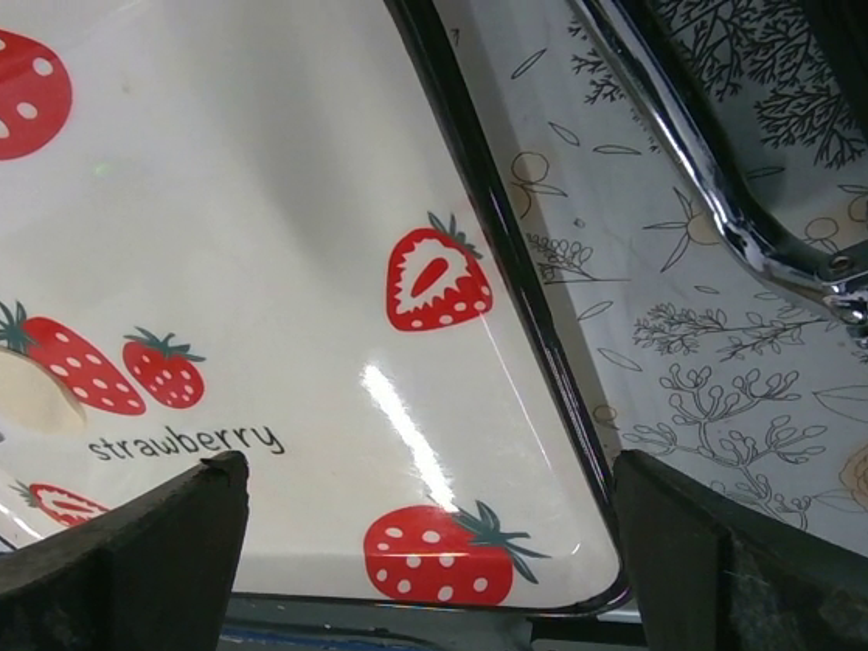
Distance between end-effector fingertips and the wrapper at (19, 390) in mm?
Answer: 221mm
